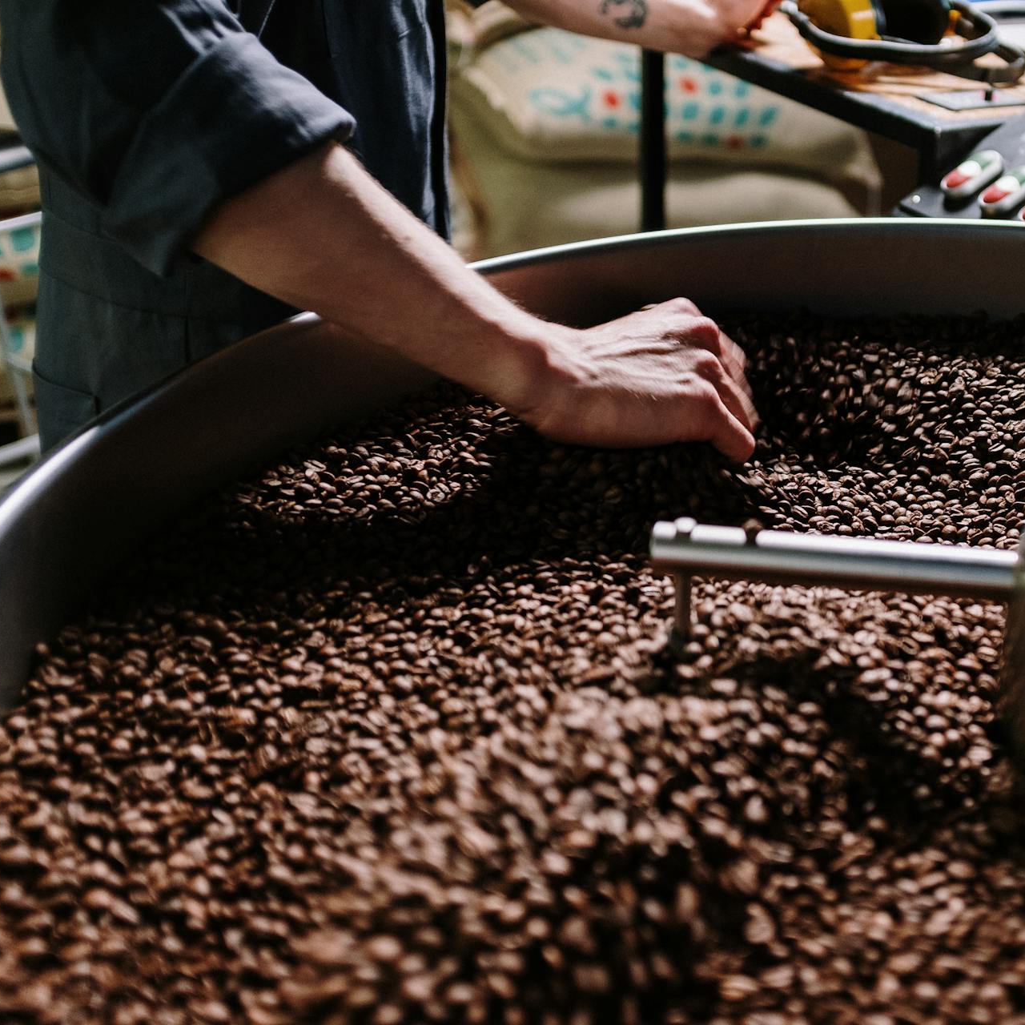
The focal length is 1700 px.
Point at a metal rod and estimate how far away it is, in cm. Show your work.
Pixel: (832, 560)
Opposite edges: (650, 544), (1013, 575)
Apparent size = sqrt((1013 - 650)^2 + (575 - 544)^2) = 364 px
Actual size ≈ 16.0 cm
Distance from the camera = focal length * actual size / apparent size = 1700 * 16.0 / 364 = 74.7 cm
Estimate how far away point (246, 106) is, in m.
0.831
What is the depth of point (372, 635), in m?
0.846
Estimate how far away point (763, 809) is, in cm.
72.1
